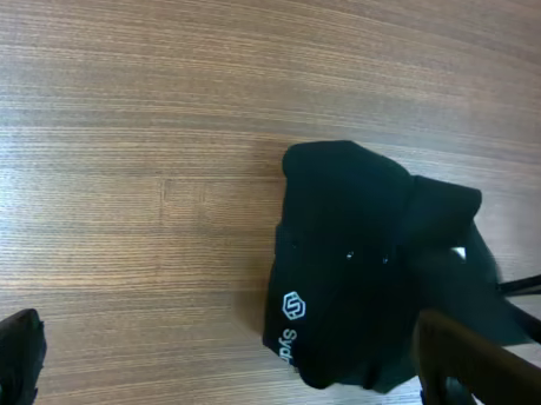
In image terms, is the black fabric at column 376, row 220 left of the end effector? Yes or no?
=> No.
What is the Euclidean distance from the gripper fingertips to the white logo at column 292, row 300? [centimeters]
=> The white logo at column 292, row 300 lies roughly 26.7 centimetres from the fingertips.
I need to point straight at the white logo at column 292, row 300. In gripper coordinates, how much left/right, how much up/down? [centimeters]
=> The alignment correction needed for the white logo at column 292, row 300 in the gripper frame is 5.6 centimetres right and 16.9 centimetres down.
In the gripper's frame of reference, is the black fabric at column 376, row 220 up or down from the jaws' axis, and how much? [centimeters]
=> In the gripper's own frame, the vertical correction needed to align with the black fabric at column 376, row 220 is 10.5 centimetres down.
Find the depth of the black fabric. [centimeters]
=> The range from the camera to the black fabric is 35.1 centimetres.
